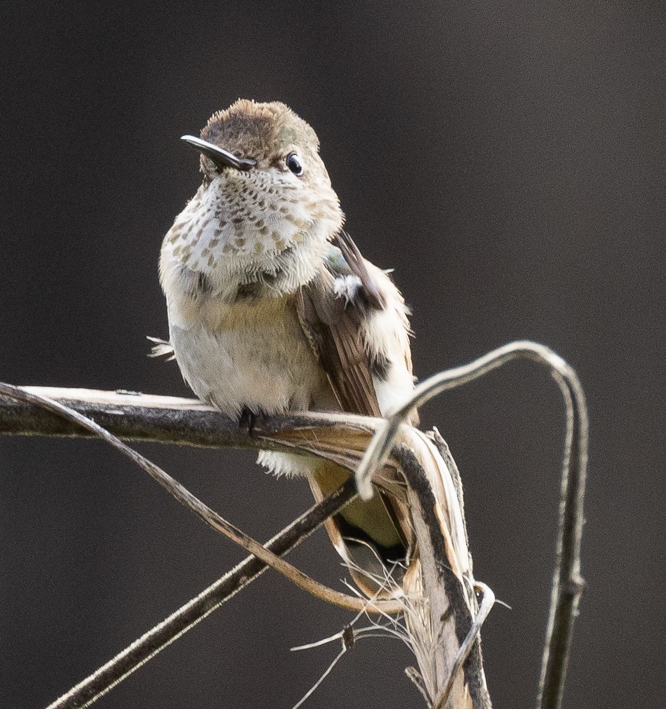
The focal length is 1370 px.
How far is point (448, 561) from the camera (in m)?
0.163
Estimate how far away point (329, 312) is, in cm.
19.6
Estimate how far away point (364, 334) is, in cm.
20.2
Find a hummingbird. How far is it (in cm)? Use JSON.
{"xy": [288, 309], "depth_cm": 19.4}
